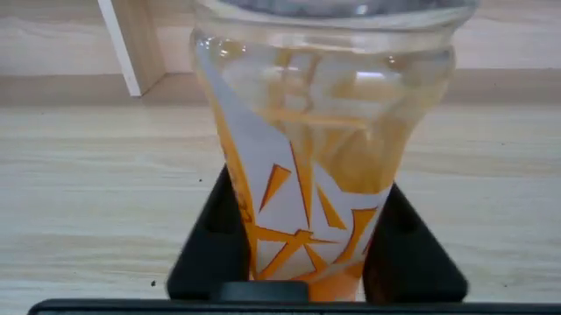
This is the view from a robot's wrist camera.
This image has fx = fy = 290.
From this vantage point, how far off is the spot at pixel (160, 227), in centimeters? Around 21.6cm.
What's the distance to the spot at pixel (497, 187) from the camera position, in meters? The spot at pixel (497, 187) sits about 0.249m away.
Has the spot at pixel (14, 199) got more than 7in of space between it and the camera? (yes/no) yes
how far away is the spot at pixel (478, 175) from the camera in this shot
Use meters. Around 0.262m.
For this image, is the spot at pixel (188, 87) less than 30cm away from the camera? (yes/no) no
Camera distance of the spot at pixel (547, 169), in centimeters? The depth is 26.3cm.
